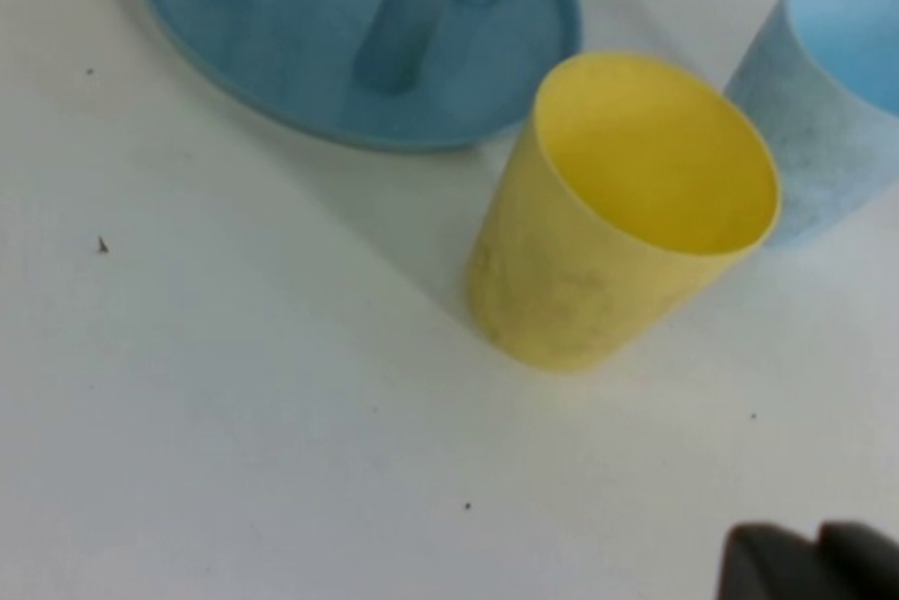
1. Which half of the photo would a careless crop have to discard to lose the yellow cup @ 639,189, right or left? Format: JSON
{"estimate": "right"}
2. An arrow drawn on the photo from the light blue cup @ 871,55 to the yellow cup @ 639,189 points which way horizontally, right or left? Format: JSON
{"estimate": "left"}
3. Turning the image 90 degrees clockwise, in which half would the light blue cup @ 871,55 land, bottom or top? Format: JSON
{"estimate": "bottom"}
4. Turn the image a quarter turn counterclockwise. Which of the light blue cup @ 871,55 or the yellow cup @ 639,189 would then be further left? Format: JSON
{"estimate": "the light blue cup"}
